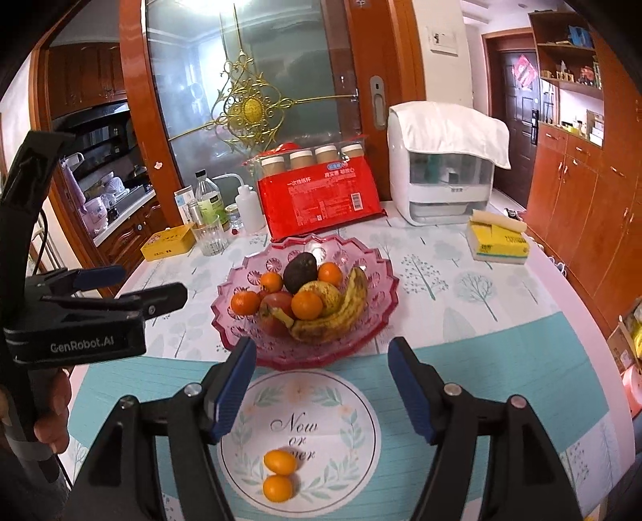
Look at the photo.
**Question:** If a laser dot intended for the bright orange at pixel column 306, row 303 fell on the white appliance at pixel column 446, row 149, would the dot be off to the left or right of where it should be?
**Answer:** right

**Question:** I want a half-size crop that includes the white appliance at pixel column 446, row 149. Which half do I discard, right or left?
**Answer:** left

